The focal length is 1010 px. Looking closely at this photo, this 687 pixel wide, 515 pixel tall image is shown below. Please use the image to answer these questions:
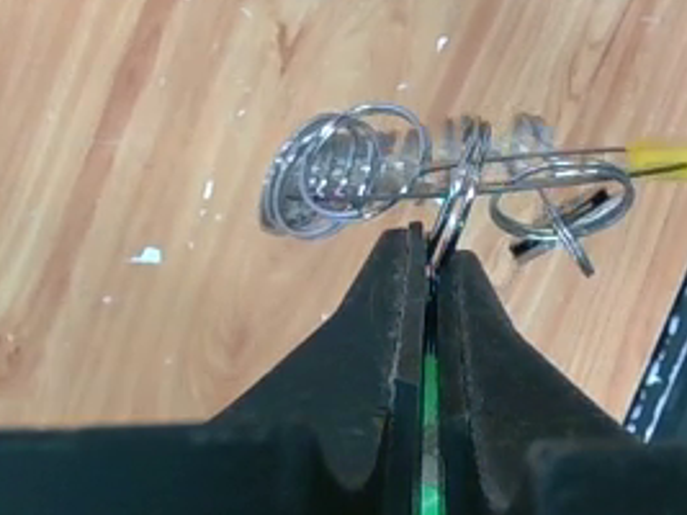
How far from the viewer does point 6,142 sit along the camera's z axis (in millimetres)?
486

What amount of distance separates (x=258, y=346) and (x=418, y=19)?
0.541ft

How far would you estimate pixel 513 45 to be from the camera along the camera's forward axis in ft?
1.428

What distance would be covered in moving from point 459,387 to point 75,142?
41.5cm

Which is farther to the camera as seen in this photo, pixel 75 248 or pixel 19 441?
pixel 75 248

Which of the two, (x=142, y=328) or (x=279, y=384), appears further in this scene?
(x=142, y=328)

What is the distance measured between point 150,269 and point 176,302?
0.77 inches

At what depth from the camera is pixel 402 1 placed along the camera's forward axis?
0.443 m

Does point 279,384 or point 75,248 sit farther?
point 75,248

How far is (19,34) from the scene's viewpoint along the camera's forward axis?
479mm

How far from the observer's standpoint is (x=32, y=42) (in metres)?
0.478

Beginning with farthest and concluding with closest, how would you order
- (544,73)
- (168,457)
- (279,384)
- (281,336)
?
(281,336) → (544,73) → (279,384) → (168,457)

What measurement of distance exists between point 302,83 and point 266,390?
37.4 cm

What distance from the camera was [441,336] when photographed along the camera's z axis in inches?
4.22

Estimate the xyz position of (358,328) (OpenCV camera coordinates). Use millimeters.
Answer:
(2, 7, 106)

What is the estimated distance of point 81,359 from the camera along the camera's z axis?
489 mm

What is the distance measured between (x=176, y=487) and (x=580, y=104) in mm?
419

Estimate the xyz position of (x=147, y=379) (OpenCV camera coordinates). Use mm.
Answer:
(-89, 55, 483)

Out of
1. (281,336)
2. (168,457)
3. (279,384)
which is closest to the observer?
(168,457)

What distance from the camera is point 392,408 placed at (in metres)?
0.086

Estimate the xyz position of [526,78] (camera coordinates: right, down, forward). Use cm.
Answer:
(8.1, -7.9, 43.5)

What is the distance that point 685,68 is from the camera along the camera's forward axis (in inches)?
16.60

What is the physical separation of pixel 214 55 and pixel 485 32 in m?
0.124
